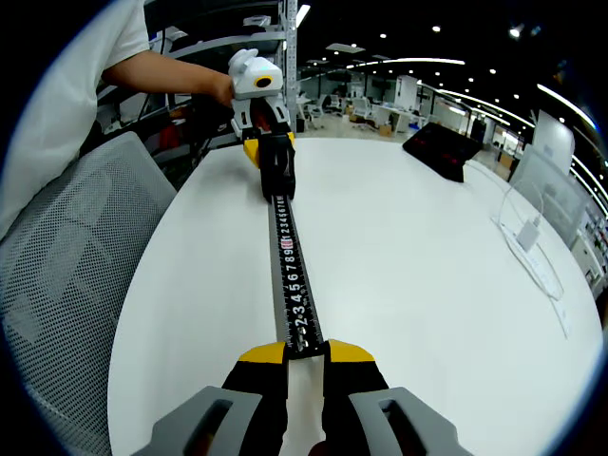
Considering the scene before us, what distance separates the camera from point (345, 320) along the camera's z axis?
143mm

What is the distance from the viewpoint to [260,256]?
194 millimetres

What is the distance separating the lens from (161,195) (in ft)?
0.94

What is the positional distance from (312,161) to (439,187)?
27.1 cm

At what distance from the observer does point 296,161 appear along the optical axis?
40.8 centimetres

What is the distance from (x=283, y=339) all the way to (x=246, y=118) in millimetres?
321

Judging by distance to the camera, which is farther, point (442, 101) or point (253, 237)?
point (442, 101)

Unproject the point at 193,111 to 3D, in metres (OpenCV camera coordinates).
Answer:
(-0.596, -0.678, 0.762)

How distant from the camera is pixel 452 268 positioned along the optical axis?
0.584 feet

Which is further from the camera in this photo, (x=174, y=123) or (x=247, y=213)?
(x=174, y=123)

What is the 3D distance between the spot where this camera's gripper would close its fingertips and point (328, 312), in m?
0.03

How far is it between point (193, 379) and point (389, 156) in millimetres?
560

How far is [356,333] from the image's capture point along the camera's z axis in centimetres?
13.5

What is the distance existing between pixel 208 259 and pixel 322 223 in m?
0.13

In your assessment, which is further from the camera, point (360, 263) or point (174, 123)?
point (174, 123)

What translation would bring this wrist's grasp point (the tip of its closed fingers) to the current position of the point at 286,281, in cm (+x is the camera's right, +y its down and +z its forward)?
(-2.1, -2.9, 3.3)

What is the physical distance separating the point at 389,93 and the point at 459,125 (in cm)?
219.4

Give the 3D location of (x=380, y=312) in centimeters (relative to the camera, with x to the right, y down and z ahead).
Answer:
(5.9, 5.7, 14.7)

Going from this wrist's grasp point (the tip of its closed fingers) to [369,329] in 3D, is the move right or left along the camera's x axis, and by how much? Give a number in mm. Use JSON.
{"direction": "right", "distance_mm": 43}

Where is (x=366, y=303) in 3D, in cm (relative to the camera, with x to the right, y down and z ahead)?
(4.8, 5.1, 15.4)

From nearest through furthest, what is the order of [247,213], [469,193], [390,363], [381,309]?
[390,363] < [381,309] < [247,213] < [469,193]

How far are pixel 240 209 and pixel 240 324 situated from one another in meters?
0.17

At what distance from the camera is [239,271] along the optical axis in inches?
7.01

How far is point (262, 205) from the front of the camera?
0.27 meters

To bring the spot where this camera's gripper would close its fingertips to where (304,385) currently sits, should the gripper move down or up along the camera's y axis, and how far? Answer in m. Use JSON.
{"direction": "down", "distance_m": 0.033}

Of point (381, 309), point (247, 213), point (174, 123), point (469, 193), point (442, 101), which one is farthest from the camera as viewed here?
point (442, 101)

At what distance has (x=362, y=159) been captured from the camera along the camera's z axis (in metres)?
0.42
